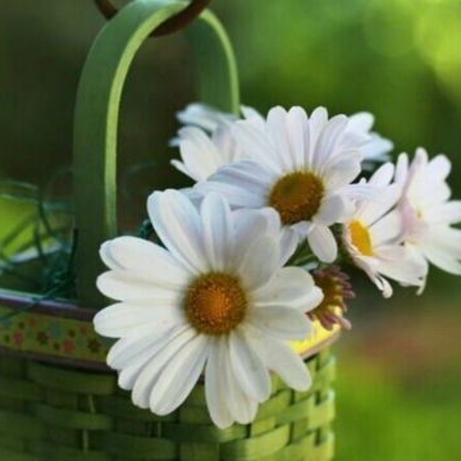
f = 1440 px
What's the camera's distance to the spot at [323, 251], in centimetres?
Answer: around 41.9cm
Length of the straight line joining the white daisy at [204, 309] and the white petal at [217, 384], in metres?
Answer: around 0.022m
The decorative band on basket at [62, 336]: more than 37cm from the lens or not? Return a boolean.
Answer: true
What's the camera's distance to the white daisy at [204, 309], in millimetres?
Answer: around 424mm
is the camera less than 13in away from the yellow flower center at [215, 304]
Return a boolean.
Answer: false
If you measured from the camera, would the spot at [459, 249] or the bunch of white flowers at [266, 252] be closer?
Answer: the bunch of white flowers at [266, 252]
